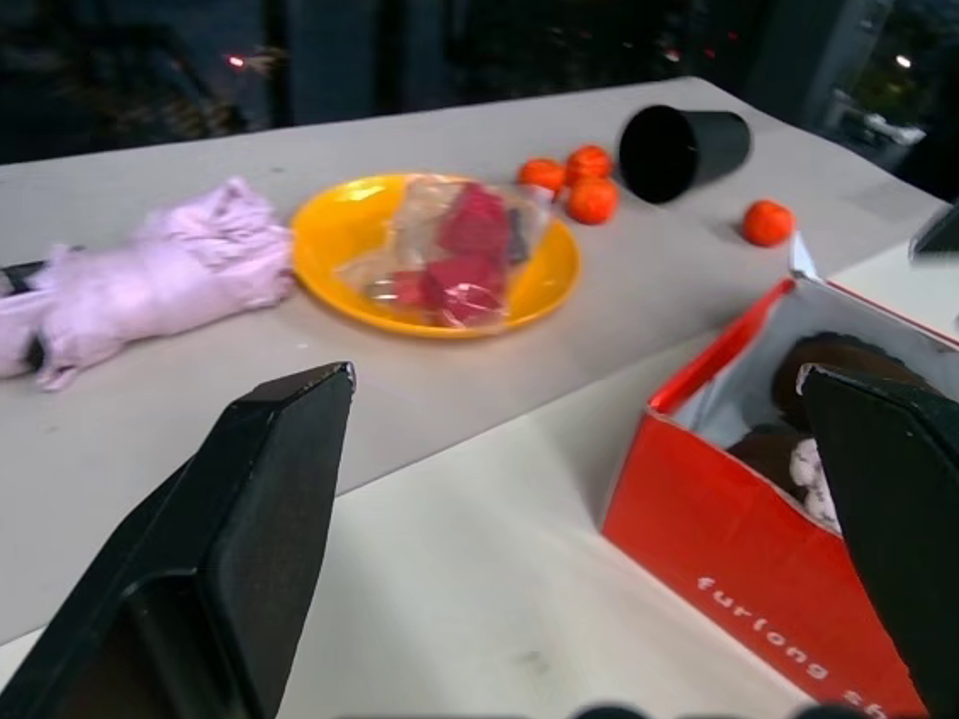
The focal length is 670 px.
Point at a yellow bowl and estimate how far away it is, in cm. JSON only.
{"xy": [345, 221], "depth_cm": 46.5}
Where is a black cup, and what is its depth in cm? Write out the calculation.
Pixel: (672, 150)
Edge pixels: (620, 154), (749, 154)
Size in pixels = 749 - 620 = 129 px
Actual size ≈ 11.3 cm
Distance = focal length × actual size / size in pixels = 670 × 11.3 / 129 = 58.7 cm
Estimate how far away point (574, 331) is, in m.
0.428
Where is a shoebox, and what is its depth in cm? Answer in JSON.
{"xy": [745, 546], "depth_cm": 24.1}
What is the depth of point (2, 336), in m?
0.312
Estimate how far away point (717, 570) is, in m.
0.257
